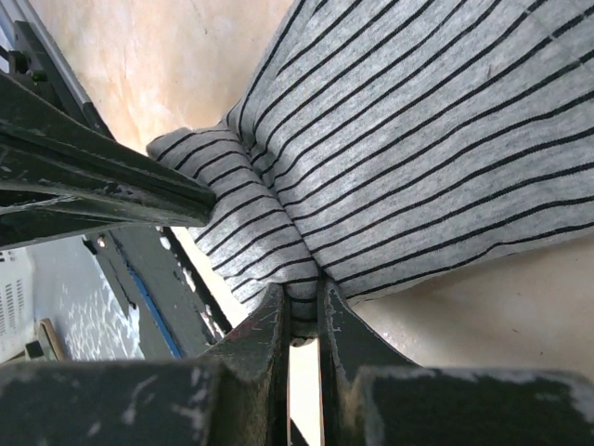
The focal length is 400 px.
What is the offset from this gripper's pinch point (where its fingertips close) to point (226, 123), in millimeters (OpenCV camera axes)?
(-33, -61, 14)

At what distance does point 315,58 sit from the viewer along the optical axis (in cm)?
12.2

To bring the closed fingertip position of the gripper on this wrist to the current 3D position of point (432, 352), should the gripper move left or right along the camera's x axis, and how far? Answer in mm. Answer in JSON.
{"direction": "right", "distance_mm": 39}

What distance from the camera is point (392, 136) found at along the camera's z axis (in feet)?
0.367

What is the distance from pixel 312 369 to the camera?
0.176 m

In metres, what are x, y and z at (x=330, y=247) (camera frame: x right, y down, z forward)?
(0.011, 0.008, 0.131)

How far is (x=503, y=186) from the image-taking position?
93 millimetres

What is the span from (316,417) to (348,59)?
0.499ft

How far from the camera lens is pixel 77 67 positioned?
31.9 cm

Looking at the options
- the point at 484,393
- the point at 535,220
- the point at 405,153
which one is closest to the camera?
the point at 484,393

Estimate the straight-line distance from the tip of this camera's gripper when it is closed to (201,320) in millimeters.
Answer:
119

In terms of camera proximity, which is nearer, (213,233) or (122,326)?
(213,233)

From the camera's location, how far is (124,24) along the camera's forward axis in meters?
0.243

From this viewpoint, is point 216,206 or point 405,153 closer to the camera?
point 405,153

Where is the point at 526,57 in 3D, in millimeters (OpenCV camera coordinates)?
(50, -36, 84)

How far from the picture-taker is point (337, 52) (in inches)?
4.61

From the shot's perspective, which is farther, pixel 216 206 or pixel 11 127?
pixel 216 206

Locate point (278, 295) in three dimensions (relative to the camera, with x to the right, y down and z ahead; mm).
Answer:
(-5, 21, 117)

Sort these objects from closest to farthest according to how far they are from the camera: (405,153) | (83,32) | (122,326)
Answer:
(405,153), (83,32), (122,326)

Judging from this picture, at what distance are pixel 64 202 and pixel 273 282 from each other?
0.216 ft

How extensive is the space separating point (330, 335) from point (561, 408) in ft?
0.196

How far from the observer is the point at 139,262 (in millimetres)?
295

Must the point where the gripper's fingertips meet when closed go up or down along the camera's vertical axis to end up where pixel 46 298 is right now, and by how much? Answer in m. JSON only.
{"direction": "down", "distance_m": 0.084}

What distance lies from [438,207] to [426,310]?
0.038 metres

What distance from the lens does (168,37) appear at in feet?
0.683

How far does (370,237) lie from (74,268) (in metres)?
0.401
